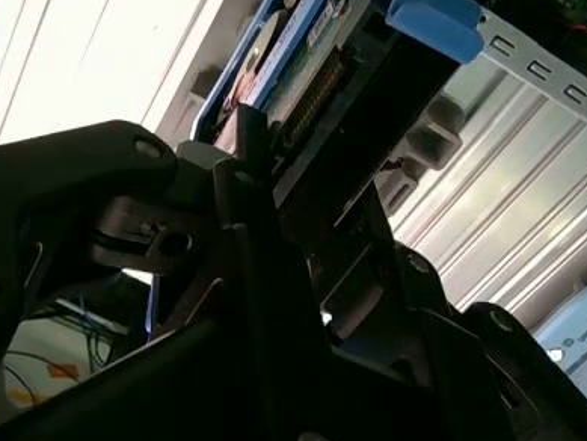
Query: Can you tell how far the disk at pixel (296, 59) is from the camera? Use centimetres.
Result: 16.1 cm
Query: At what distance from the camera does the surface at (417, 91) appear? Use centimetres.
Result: 13.2 cm
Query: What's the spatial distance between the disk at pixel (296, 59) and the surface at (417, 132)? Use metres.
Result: 0.312 m
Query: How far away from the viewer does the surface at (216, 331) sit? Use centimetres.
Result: 8.5 cm
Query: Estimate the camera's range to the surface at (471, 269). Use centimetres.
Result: 55.4 cm
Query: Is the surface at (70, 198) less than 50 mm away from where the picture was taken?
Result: no
